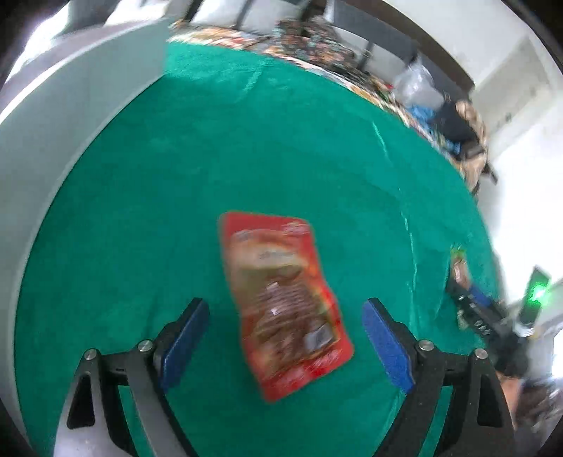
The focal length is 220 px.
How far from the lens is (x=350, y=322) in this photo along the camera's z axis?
16.2 cm

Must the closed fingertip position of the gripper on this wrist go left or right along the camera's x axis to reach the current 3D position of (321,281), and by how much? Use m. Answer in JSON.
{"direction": "right", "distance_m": 0.029}

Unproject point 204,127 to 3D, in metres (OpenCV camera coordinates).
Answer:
(-0.085, -0.121, 0.197)

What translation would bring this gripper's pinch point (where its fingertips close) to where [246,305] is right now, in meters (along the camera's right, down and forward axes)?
(-0.024, 0.007, 0.005)

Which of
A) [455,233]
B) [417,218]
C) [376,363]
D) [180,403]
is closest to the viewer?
[180,403]

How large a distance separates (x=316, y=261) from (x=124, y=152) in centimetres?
20.3

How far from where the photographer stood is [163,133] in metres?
0.175

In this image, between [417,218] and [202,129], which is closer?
[202,129]

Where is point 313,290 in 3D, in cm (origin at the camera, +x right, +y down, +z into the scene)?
(2.2, 3.6, 15.5)

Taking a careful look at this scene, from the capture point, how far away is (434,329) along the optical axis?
19.5cm

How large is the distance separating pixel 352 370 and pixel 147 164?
9.60 inches

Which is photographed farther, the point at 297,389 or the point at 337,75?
the point at 337,75

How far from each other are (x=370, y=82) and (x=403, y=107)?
34.5 centimetres

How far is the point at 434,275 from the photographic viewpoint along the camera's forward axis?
0.233 metres

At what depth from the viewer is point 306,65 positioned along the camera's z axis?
631 mm

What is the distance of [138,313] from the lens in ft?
0.361

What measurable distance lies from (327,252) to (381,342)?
0.105 metres

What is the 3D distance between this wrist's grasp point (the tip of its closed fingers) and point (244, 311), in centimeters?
2.8

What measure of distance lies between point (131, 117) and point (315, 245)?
243mm

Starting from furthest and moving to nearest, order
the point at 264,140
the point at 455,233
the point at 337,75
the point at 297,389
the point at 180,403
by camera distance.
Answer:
the point at 337,75 > the point at 455,233 > the point at 264,140 > the point at 297,389 > the point at 180,403

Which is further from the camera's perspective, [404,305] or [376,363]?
[404,305]

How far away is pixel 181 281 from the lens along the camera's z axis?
0.428 ft

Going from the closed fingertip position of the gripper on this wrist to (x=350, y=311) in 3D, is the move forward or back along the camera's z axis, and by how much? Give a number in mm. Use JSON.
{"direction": "forward", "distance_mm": 36}

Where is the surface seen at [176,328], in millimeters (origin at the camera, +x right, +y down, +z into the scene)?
(-46, 38, 80)

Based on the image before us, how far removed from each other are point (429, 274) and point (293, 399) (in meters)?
0.220

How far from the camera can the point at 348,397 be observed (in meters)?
0.133

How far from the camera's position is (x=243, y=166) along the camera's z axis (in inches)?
7.51
